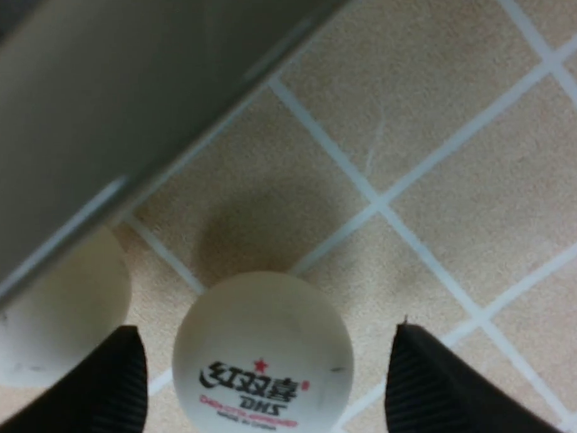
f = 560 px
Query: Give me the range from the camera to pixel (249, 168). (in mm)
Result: 131 mm
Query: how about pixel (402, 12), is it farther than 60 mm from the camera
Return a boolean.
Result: true
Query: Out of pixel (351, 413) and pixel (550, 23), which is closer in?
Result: pixel (550, 23)
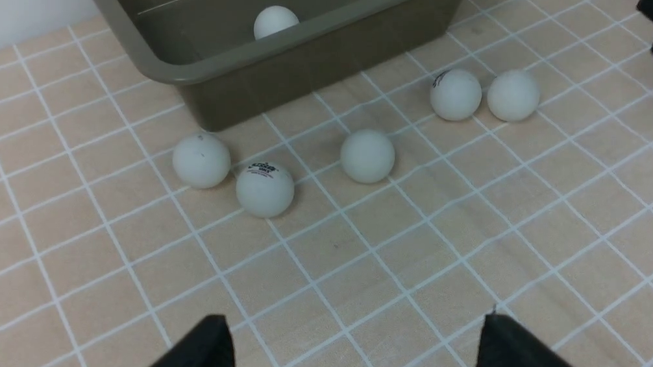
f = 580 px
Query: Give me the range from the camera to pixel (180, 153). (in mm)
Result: 415 mm
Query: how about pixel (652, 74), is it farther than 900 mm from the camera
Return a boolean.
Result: false
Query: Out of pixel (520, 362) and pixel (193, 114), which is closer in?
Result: pixel (520, 362)
